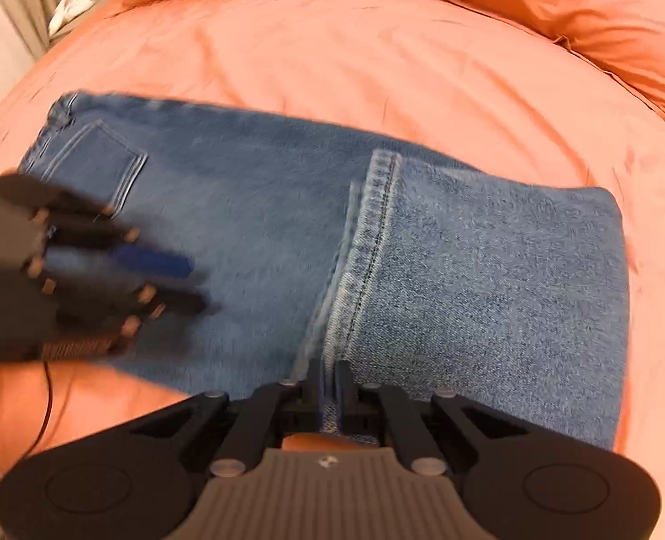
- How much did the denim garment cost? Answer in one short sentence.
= I can't tell the price of the denim garment from this photo.
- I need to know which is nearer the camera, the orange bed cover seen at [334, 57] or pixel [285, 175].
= pixel [285, 175]
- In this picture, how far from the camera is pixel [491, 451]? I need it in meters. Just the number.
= 0.06
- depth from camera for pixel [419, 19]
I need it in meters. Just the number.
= 0.40
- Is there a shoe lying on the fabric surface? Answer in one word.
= No
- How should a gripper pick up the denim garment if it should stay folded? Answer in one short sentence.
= Grip all the folded layers together firmly and lift slowly so they don't come undone.
